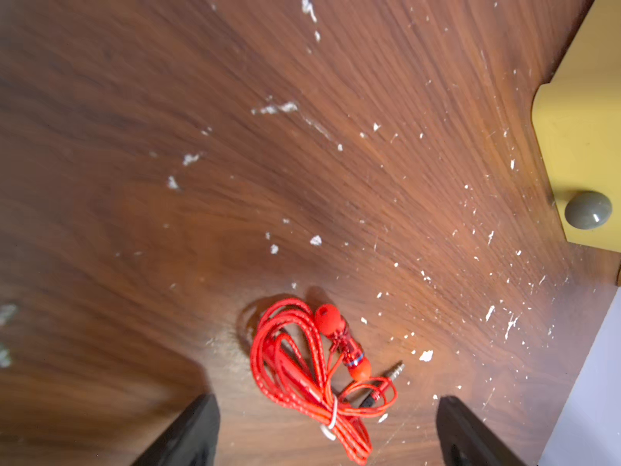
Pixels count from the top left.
depth at the spot at (565, 42) (centimetres):
17.9
nearer to lens (the spot at (302, 438) / the spot at (67, 272)):
spot at (67, 272)
camera-to-spot at (462, 73) distance (centimetres):
13.4
nearest pick (the spot at (376, 115), the spot at (90, 408)):
spot at (90, 408)
distance from camera to the spot at (215, 342) (centimetres):
9.5
real distance the spot at (302, 438) to the spot at (565, 42) (centimetres):
29.4
